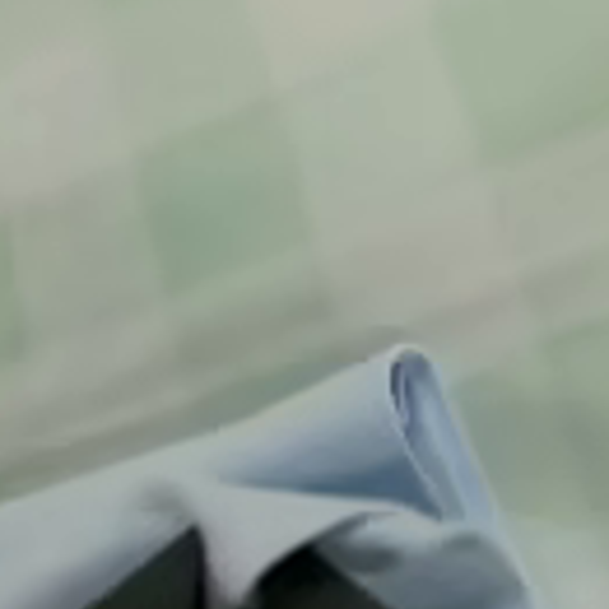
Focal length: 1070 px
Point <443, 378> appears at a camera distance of 22.6 cm.
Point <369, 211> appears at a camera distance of 23.9 cm.
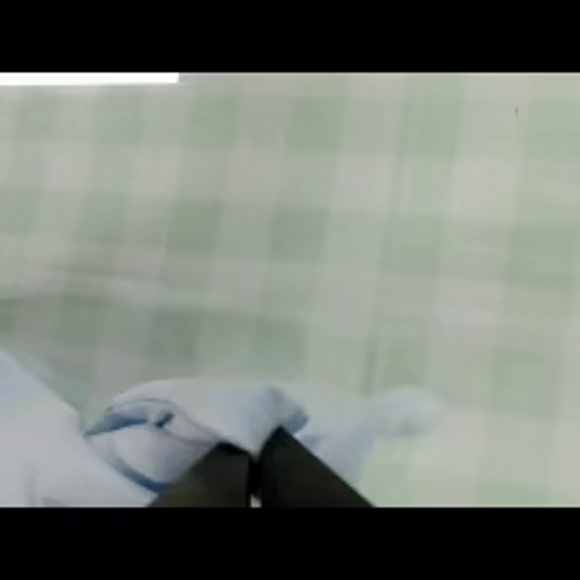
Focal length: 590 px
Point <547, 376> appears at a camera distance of 34.3 cm.
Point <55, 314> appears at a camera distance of 44.3 cm.
